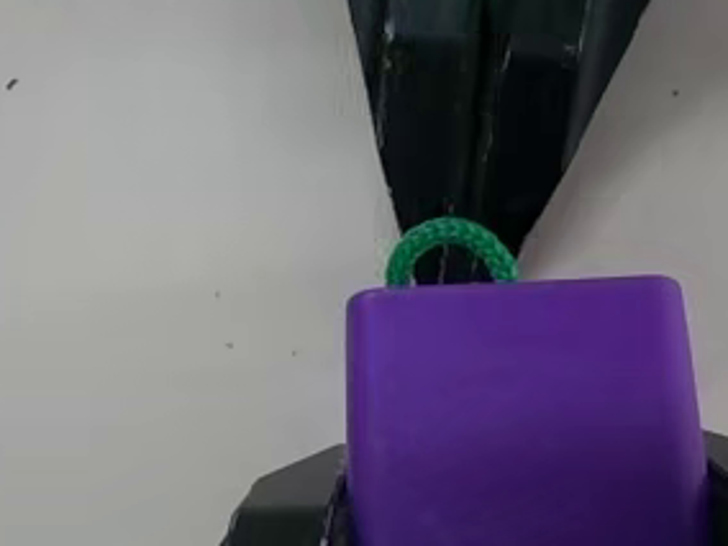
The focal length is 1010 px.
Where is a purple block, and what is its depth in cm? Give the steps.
Location: (521, 457)
Edge pixels: (351, 466), (704, 450)
Apparent size = sqrt((704 - 351)^2 + (466 - 450)^2) = 353 px
True size: about 2.8 cm
Depth = focal length * true size / apparent size = 1010 * 2.8 / 353 = 8.0 cm
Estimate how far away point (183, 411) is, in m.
0.109
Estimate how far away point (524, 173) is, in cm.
9.8
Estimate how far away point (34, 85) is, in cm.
12.3
